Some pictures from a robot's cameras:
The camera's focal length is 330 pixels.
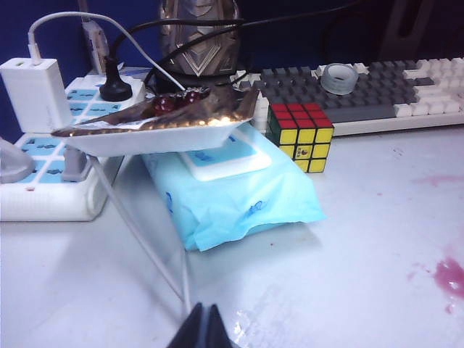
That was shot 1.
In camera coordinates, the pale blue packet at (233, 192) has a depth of 250 millimetres.
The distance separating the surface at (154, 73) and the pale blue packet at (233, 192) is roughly 324 millimetres.
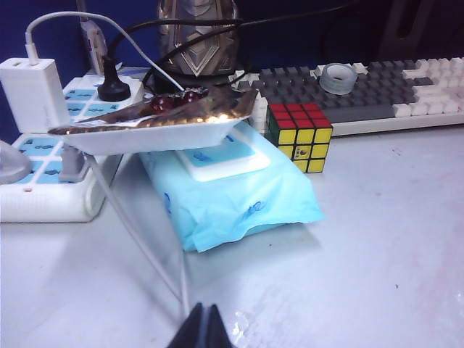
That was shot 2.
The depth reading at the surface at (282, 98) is 417 millimetres.
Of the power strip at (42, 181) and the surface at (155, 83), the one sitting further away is the surface at (155, 83).
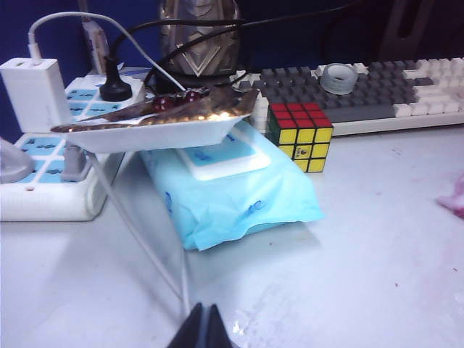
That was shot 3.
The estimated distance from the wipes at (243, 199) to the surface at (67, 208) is 147 millimetres.
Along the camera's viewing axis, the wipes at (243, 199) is 247 millimetres out.
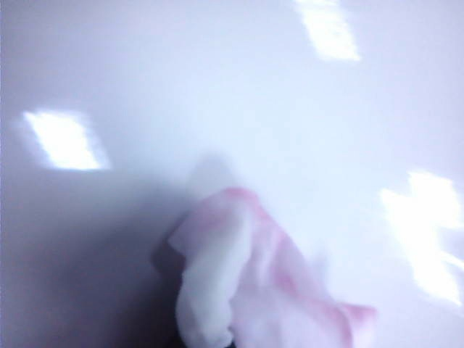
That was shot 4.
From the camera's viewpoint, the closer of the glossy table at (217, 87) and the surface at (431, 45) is the glossy table at (217, 87).
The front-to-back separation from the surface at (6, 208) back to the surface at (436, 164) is 55 millimetres.
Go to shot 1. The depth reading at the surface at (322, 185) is 336 millimetres.
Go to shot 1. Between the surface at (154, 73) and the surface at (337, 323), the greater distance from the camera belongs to the surface at (154, 73).
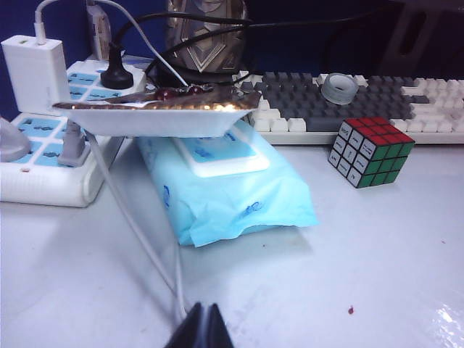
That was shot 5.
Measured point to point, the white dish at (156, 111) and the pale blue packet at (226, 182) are 82 millimetres apart.
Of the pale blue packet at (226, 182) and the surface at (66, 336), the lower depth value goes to the surface at (66, 336).
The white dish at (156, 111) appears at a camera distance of 205 millimetres.
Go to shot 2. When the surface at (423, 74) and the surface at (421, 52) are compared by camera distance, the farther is the surface at (421, 52).
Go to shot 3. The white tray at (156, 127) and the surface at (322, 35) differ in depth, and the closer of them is the white tray at (156, 127).
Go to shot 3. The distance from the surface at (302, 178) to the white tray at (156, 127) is 124 millimetres.
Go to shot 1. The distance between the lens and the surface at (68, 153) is 277 millimetres.
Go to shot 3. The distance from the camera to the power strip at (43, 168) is 298 millimetres.
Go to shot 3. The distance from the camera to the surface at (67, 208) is 274 millimetres.
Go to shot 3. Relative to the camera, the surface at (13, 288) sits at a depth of 234 millimetres.
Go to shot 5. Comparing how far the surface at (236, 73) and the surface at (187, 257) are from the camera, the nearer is the surface at (187, 257).
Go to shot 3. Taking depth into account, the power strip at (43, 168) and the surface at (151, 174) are 96 millimetres apart.
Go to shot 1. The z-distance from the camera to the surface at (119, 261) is 255 millimetres.
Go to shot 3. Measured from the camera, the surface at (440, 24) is 554 millimetres away.
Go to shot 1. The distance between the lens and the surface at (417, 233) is 289 millimetres.
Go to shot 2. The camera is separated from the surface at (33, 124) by 339 millimetres.
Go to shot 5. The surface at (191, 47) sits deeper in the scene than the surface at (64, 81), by 123 millimetres.
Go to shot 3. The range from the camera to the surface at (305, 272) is 252 millimetres.
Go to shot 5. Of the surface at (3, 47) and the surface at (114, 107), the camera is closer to the surface at (114, 107).
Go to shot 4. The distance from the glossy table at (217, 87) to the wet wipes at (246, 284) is 64 millimetres.
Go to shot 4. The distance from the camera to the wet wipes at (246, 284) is 109 millimetres.
